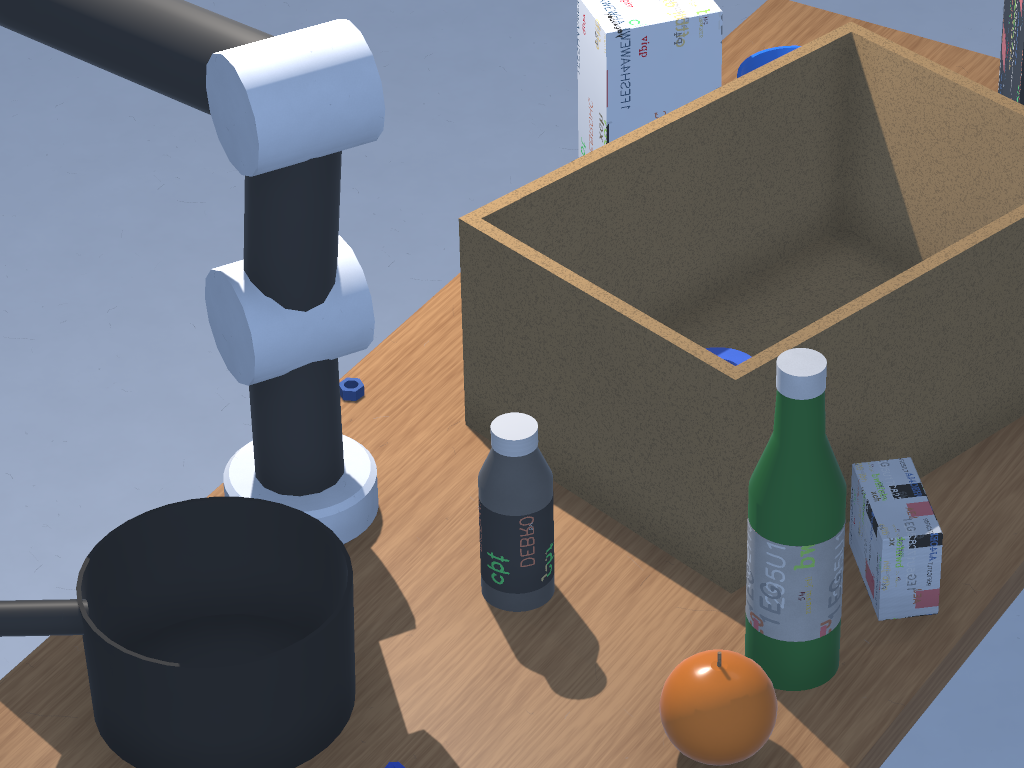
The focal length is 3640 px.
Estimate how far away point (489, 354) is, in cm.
246.9
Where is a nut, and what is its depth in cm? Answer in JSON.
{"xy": [351, 389], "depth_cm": 255.1}
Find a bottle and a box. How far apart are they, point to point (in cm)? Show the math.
Bottle: at (796, 535), depth ≈ 221.7 cm
Box: at (895, 539), depth ≈ 230.6 cm
Difference across the image ≈ 7.0 cm
Depth difference = 230.6 − 221.7 = 8.9 cm
Straight-line distance = √(difference across the image² + depth difference²) = √(7.0² + 8.9²) = 11.3 cm
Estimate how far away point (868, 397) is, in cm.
238.2
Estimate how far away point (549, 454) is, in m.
2.464
